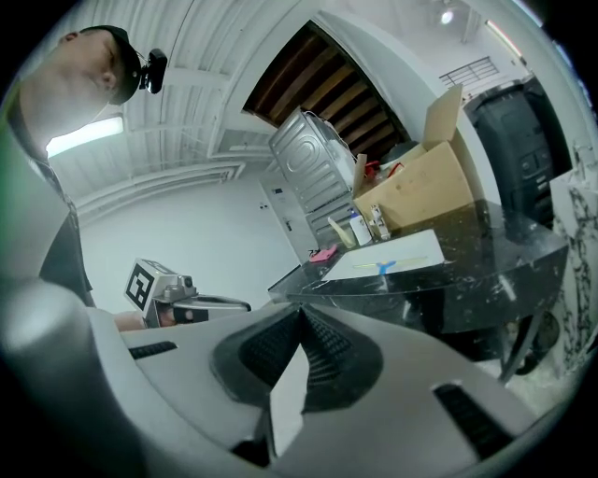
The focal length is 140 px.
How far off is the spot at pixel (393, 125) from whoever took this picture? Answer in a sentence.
That's 156 cm.
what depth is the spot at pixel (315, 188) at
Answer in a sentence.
Its depth is about 113 cm.
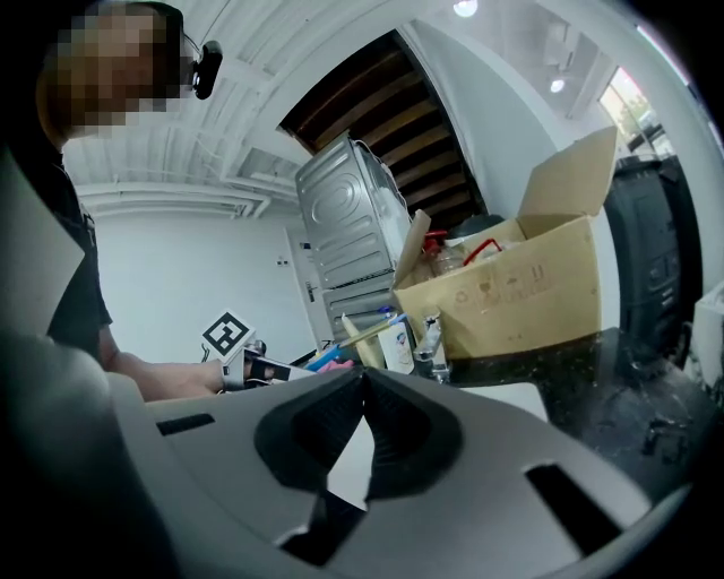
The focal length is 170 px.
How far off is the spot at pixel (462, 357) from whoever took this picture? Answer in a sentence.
That's 42 cm.
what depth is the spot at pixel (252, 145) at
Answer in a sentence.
Its depth is about 115 cm.
